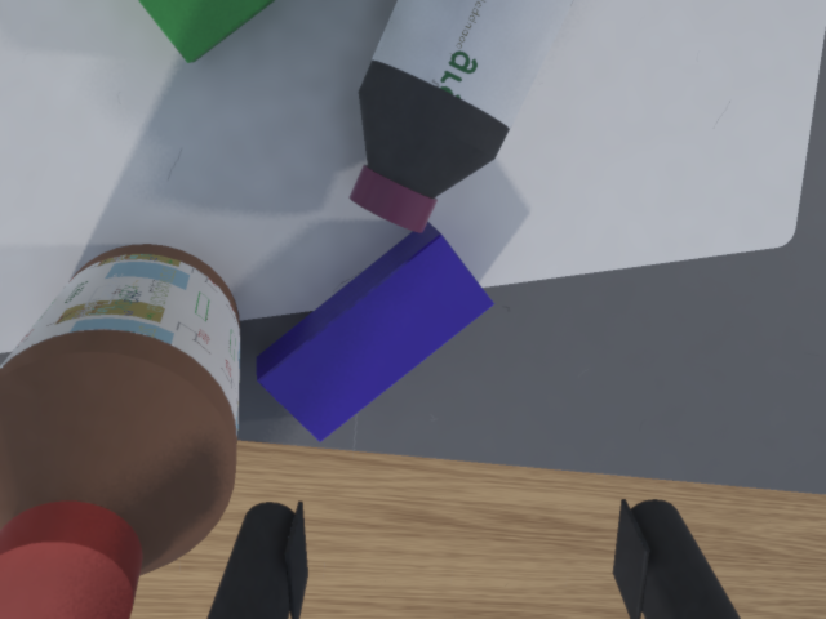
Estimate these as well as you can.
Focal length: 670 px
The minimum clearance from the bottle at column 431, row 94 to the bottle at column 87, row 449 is 60 millimetres.
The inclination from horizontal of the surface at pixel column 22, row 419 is 54°.
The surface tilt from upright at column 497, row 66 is 78°.
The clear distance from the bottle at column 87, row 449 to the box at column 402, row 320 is 9 millimetres.
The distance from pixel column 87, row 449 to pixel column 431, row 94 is 141 millimetres.
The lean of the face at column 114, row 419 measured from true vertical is 36°.
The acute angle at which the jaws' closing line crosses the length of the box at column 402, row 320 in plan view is 36°.
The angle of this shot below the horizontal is 66°.
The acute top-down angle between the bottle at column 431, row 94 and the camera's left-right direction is 64°.
